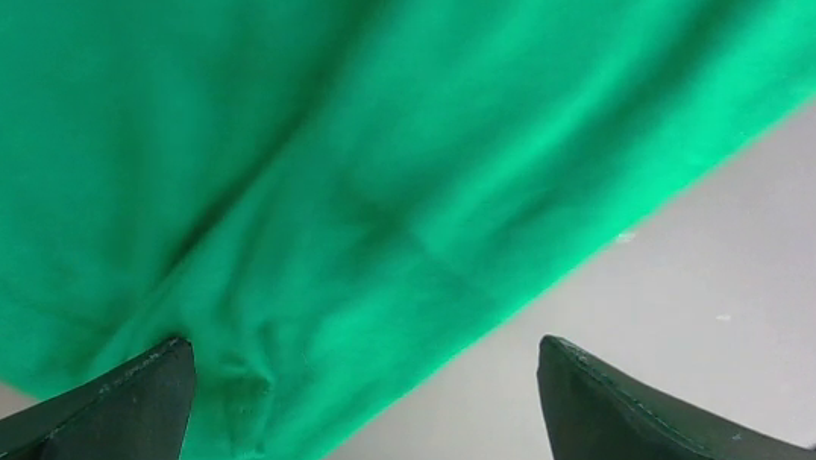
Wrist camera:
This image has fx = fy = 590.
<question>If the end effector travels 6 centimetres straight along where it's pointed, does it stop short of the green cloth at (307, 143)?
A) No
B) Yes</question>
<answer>A</answer>
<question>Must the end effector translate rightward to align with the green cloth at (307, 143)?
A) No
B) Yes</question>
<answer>A</answer>
